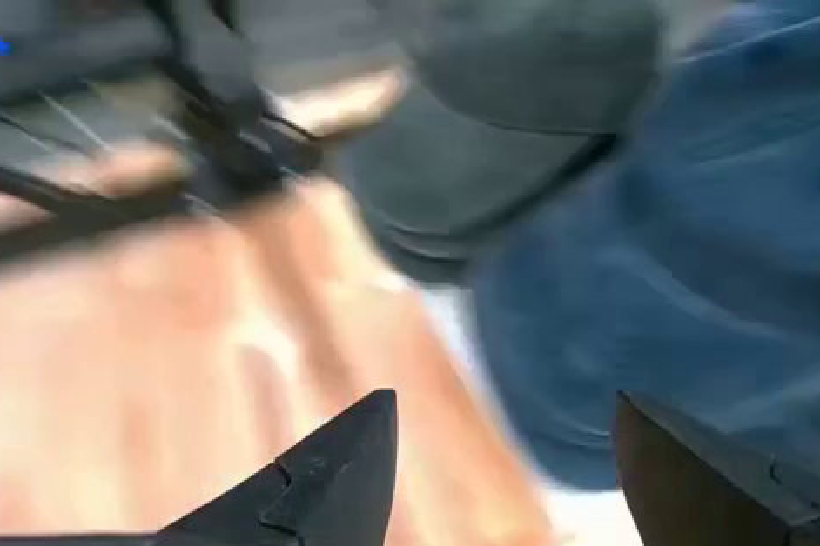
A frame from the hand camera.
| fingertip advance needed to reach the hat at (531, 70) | 26.2 centimeters |
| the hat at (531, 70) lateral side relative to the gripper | right |
